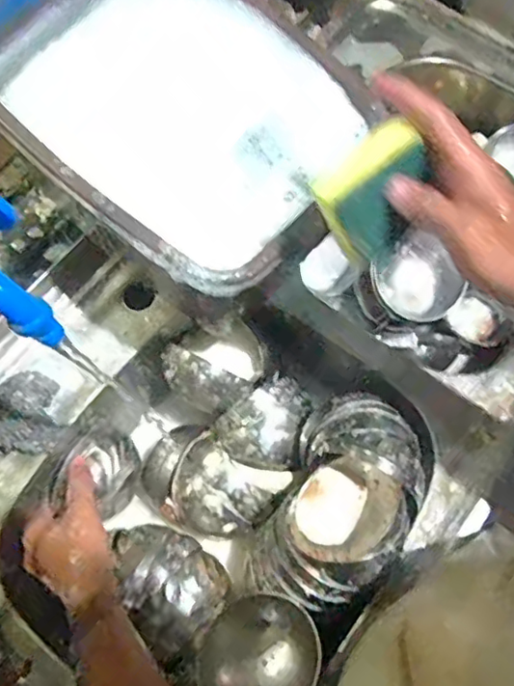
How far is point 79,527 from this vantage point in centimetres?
55.8

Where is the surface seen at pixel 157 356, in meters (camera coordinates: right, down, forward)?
(-0.109, 0.015, 0.667)

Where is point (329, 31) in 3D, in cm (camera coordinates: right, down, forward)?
(9.6, -40.9, 78.5)

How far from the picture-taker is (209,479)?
2.060 ft

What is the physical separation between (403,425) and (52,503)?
14.02 inches

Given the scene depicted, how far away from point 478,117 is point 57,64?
1.835ft

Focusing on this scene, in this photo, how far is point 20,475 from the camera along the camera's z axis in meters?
0.59

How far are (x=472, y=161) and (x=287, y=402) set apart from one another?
34.3 cm

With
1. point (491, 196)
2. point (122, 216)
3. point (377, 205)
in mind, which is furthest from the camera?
point (122, 216)

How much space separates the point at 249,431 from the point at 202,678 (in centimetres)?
23.1

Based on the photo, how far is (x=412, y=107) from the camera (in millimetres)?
371

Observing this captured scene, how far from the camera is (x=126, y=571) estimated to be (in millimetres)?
605

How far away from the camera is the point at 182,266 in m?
0.45

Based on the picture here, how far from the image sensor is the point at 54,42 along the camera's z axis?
54.0cm

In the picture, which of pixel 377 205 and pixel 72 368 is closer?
pixel 377 205

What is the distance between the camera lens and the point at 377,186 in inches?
15.37

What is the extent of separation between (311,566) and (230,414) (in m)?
0.18

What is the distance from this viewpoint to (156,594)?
1.963ft

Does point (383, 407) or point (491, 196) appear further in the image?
point (383, 407)

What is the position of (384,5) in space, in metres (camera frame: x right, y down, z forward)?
(0.167, -0.442, 0.779)

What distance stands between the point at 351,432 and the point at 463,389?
0.15 meters

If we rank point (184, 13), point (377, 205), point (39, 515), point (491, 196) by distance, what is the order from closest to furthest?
point (491, 196), point (377, 205), point (184, 13), point (39, 515)

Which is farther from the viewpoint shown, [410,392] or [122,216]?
[410,392]
